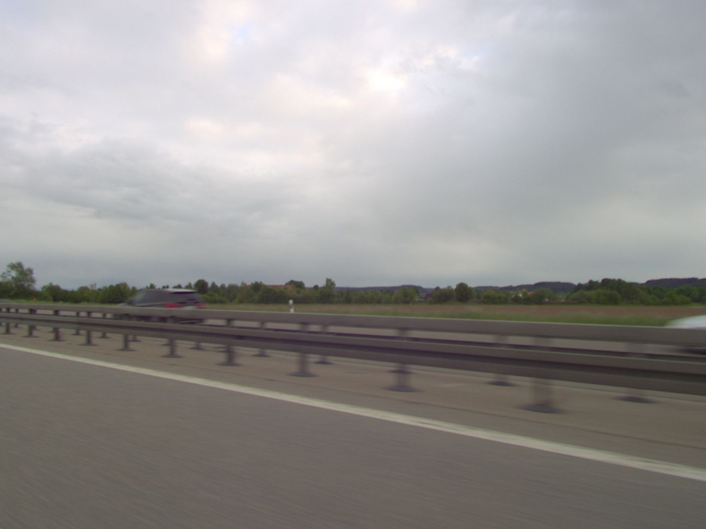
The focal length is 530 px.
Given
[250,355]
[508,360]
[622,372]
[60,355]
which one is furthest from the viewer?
[250,355]

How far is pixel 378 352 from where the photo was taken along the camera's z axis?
763 centimetres

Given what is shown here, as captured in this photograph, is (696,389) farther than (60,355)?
No

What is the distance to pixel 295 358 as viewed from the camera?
12.5 m

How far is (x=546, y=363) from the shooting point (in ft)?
20.4

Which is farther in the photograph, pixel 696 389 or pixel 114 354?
pixel 114 354

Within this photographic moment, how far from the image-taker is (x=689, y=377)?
212 inches

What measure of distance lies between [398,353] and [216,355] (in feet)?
21.0

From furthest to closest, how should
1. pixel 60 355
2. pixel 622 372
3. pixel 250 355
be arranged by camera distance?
1. pixel 250 355
2. pixel 60 355
3. pixel 622 372

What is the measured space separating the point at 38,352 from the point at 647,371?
39.3 feet

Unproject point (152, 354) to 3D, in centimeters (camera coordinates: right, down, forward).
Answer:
(-456, 199, 1170)

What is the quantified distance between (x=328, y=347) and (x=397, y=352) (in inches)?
49.9

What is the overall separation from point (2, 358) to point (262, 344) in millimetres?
6123

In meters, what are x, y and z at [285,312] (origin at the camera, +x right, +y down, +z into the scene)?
(-1.18, 0.81, 9.15)

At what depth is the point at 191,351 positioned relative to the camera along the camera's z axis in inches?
524

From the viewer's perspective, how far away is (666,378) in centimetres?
551

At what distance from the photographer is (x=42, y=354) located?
36.9 ft

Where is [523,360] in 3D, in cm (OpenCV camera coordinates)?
(203, 113, 648)

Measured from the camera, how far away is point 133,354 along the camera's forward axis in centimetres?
1148

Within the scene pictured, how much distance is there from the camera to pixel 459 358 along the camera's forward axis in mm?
6850

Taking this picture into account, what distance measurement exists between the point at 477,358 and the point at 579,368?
3.95 ft

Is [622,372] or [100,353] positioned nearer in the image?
[622,372]

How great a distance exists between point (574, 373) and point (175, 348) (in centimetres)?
1080
